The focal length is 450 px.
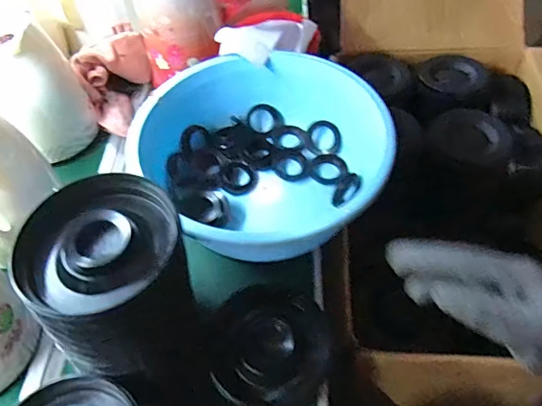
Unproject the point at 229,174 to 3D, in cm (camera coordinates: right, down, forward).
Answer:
(-6.9, -4.8, 75.5)

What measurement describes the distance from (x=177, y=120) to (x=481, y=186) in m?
0.605

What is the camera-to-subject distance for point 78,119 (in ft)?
2.572

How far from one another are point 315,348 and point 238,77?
0.450m

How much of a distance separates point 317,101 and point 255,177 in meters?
0.170

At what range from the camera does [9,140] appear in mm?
597

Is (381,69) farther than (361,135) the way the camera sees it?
Yes

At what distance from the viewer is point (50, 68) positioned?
2.317 ft

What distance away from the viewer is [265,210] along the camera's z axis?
722 millimetres

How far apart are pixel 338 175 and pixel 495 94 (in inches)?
18.45

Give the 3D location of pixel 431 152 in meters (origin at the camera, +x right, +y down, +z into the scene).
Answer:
(0.336, -0.107, 0.945)

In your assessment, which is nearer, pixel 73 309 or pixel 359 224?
pixel 73 309

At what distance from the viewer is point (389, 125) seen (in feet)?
2.113

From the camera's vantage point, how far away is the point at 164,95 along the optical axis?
27.86 inches

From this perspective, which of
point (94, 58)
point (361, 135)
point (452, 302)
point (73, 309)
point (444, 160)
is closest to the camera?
point (452, 302)

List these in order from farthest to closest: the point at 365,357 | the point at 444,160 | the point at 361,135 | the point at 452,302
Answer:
the point at 444,160 → the point at 361,135 → the point at 365,357 → the point at 452,302

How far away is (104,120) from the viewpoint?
2.735 ft

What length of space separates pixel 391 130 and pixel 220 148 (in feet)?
0.974

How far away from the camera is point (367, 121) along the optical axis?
2.351 ft

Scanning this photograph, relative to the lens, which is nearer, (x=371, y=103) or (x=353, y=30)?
(x=371, y=103)

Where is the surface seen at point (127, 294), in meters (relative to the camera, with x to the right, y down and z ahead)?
(-0.132, 0.083, 0.419)

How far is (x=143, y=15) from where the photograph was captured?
2.546 ft

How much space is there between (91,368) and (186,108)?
0.429 m
